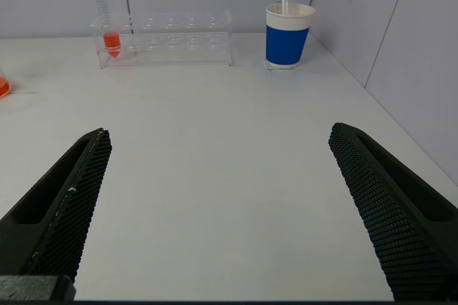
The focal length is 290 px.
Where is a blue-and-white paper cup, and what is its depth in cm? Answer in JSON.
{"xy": [288, 27], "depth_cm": 45.2}
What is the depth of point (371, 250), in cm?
23.5
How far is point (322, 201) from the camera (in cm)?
27.6
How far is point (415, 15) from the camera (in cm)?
34.1
